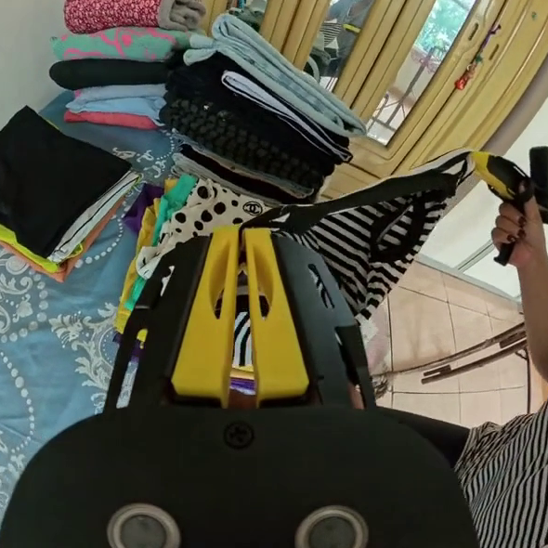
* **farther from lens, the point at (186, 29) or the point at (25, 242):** The point at (186, 29).
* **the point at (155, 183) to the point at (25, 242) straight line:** 362 mm.
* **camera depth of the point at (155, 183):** 594 mm.
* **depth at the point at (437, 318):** 1708 mm.
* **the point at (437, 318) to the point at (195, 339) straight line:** 2055 mm.
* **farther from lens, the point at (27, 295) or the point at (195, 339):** The point at (27, 295).
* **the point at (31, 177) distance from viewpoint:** 351 mm.
